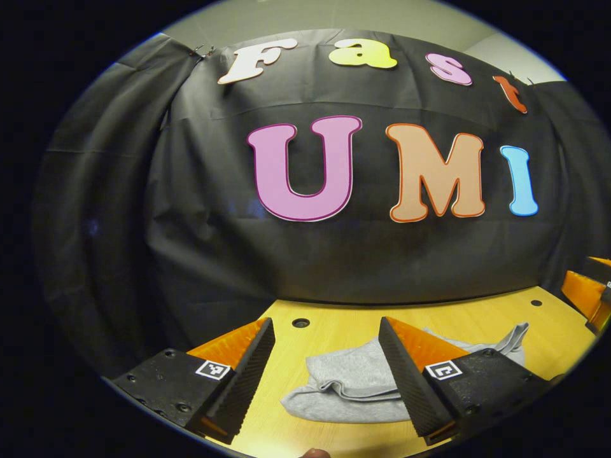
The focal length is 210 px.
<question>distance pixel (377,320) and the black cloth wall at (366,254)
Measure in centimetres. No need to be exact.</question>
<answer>Roughly 25 cm.</answer>
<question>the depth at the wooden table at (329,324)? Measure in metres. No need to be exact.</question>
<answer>Looks like 0.52 m.</answer>
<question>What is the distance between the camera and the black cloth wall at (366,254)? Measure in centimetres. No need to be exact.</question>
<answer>Roughly 46 cm.</answer>
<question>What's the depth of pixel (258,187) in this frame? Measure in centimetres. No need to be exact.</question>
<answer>It's roughly 47 cm from the lens.</answer>
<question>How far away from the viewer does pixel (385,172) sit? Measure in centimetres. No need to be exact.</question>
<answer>Looks like 41 cm.</answer>
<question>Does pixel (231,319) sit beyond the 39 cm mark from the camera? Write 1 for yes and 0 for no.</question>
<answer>1</answer>
